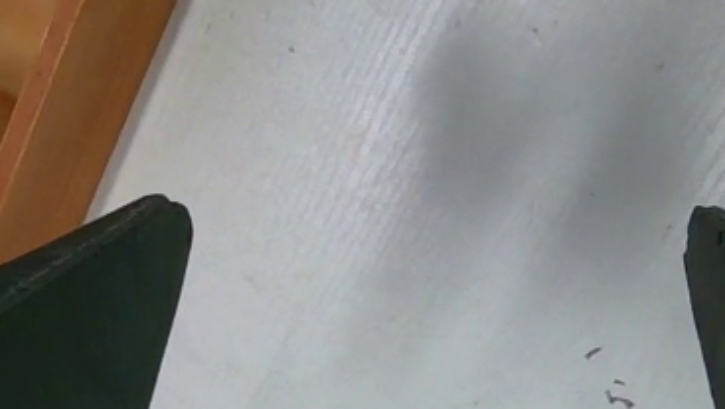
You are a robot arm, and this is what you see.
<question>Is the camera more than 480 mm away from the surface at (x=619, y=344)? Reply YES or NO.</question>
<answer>NO</answer>
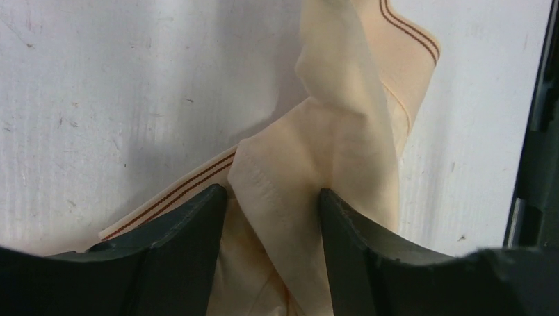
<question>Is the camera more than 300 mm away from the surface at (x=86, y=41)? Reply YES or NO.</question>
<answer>NO</answer>
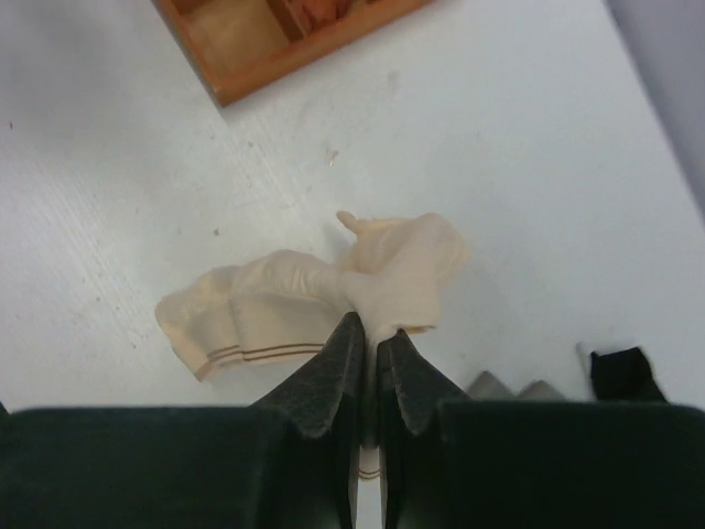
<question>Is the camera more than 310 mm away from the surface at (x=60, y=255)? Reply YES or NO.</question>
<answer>YES</answer>
